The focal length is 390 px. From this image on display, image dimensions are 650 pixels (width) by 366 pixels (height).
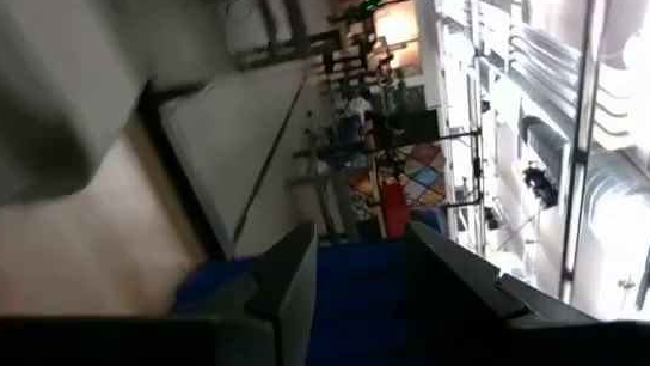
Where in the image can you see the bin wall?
(354,303)

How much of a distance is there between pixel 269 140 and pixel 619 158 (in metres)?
2.57

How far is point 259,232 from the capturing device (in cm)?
271.9

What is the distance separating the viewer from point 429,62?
12.847 feet

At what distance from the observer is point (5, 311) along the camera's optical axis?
0.18 meters

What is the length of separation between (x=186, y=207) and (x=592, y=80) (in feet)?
10.44

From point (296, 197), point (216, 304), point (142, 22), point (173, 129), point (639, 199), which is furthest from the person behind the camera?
point (296, 197)

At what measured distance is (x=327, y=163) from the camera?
3.63m

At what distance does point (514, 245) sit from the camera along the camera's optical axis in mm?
4107

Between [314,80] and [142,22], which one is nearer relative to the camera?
[142,22]

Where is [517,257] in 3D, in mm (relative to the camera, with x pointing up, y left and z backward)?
(-798, -2062, -4103)

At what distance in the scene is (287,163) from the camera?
11.120ft

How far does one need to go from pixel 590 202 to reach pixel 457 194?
1304 millimetres

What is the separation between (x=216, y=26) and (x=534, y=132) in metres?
2.83

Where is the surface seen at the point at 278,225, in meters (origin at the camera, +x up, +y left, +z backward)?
(-0.330, 0.358, -3.041)

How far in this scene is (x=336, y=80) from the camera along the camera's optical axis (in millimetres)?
4022

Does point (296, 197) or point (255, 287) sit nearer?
point (255, 287)

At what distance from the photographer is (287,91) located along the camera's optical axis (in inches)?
144.46

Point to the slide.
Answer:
(30, 75)
